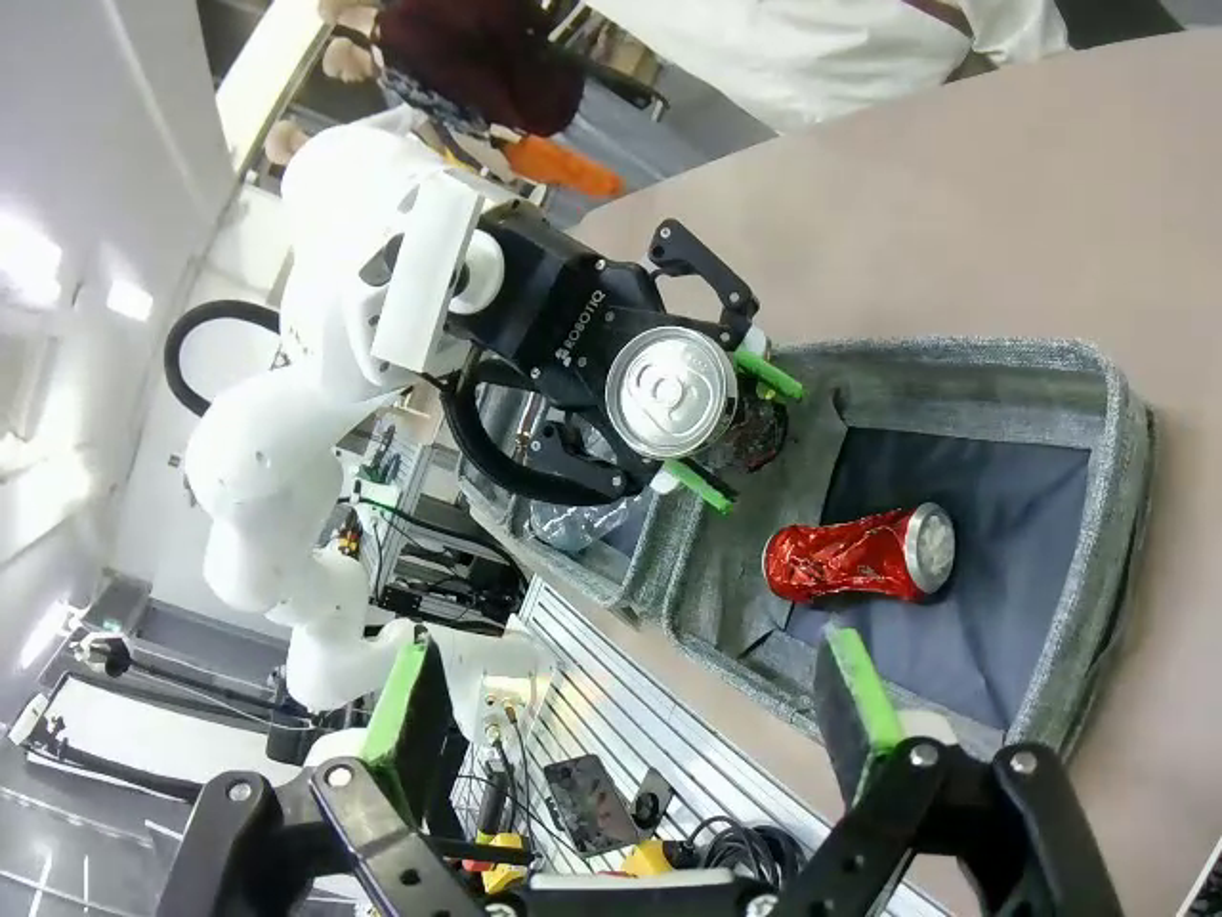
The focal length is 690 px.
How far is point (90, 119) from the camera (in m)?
2.023
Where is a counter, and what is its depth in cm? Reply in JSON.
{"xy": [1070, 213], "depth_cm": 37.4}
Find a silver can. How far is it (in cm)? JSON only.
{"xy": [673, 388], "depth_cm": 29.2}
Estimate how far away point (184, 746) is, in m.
3.330
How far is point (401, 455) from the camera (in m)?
2.551
